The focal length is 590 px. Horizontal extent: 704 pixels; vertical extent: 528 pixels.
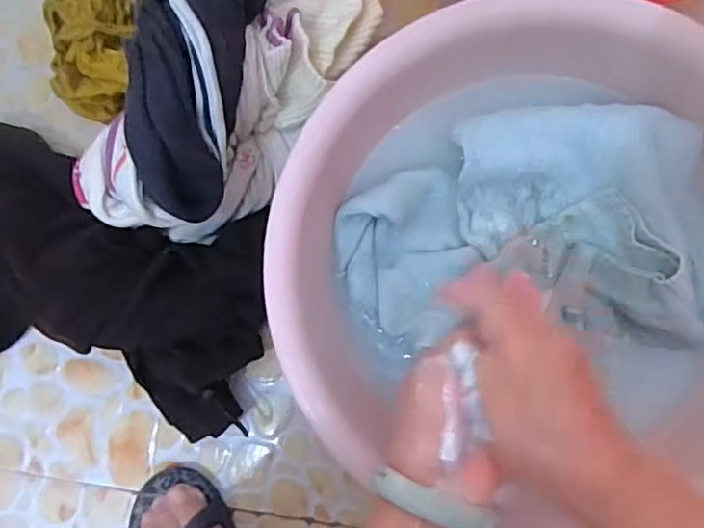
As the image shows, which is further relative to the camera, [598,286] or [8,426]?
[8,426]

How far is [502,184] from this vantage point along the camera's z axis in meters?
0.48

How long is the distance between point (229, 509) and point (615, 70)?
52.3 cm

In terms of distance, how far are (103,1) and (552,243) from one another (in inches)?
18.20

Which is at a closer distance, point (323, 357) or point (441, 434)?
point (441, 434)

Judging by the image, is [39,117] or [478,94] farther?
[39,117]

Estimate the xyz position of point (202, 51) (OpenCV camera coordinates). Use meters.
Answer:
(-0.109, -0.157, 0.447)

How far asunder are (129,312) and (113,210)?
9.0 cm

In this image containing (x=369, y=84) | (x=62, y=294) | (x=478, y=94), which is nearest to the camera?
(x=369, y=84)

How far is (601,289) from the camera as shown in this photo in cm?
46.3

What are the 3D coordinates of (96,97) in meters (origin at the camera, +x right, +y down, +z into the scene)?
(-0.237, -0.156, 0.570)

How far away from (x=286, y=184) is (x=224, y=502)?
333mm

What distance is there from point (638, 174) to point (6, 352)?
62.2 cm

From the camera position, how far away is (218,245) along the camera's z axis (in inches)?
21.79

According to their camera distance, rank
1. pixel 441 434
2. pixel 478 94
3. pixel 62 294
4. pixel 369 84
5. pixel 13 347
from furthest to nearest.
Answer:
pixel 13 347 > pixel 62 294 > pixel 478 94 > pixel 369 84 > pixel 441 434

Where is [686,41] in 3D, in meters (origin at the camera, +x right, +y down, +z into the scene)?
(0.243, -0.161, 0.419)

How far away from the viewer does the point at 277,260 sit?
44.7 cm

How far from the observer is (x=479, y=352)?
329mm

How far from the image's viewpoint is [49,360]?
0.62m

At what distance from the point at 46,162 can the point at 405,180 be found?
35.9 cm

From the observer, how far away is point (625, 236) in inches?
17.67

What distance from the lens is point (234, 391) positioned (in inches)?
23.00

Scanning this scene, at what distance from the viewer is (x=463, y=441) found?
0.32m
